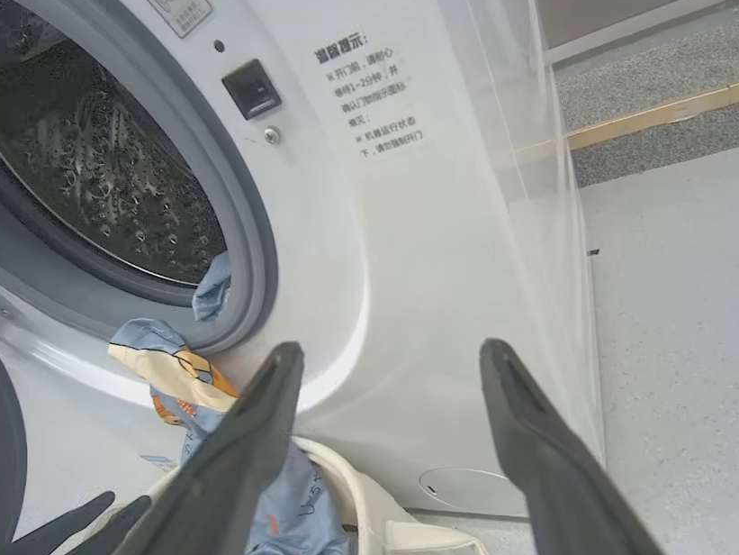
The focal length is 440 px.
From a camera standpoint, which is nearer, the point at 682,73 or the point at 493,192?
the point at 493,192

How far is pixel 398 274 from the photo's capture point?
0.24m

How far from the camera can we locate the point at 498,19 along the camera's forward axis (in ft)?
0.80

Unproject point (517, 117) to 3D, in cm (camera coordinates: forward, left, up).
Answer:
(24.9, -8.3, 9.1)

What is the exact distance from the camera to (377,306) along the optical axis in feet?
0.88

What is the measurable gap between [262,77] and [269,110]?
1.6 centimetres

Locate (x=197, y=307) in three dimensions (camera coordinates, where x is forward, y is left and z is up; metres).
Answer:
(0.355, 0.136, -0.024)

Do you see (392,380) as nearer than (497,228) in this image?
No

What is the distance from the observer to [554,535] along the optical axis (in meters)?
0.06

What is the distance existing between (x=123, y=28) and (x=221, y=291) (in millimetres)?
203

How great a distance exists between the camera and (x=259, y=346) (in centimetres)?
37.8

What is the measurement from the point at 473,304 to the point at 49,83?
1.915 feet

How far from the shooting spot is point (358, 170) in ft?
0.68

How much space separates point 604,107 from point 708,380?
0.53 metres

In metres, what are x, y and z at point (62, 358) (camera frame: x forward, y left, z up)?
(0.481, 0.329, -0.086)

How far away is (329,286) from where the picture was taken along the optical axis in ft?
0.97

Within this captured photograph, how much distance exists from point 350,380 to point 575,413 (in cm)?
16.0

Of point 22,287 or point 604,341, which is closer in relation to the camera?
point 22,287

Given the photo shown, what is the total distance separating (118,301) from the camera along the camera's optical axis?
442 mm

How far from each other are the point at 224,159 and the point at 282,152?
1.40 inches

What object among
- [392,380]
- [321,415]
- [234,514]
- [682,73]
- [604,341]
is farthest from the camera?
[682,73]

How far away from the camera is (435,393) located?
0.31 metres

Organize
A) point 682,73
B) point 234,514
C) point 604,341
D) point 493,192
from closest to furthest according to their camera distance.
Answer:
point 234,514
point 493,192
point 604,341
point 682,73
